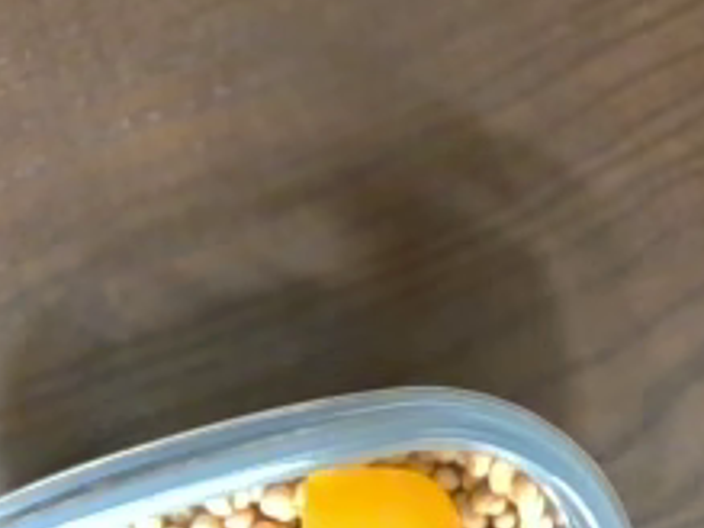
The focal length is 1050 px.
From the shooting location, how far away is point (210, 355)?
27.6cm

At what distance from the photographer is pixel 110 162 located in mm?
271

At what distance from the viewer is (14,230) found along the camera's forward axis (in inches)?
10.71

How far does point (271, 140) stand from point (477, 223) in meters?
0.058

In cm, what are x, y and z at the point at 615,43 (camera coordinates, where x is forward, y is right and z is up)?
(27.2, 7.1, 5.9)

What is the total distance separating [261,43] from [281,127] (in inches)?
0.87

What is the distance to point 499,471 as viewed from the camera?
21.5 centimetres

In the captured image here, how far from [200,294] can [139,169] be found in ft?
0.117

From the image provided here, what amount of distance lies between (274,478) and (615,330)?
112 millimetres

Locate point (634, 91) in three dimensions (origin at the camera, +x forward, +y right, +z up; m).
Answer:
(0.273, 0.076, 0.046)

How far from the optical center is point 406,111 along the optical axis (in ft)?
0.891

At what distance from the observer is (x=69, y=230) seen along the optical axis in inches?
10.72

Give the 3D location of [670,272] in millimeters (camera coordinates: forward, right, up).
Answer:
(277, 86, -2)

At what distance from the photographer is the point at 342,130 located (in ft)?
0.891

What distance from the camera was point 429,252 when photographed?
0.902 ft

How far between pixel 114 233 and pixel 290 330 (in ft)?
0.169

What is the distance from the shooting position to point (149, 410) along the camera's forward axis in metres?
0.277

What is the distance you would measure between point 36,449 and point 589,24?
182 mm
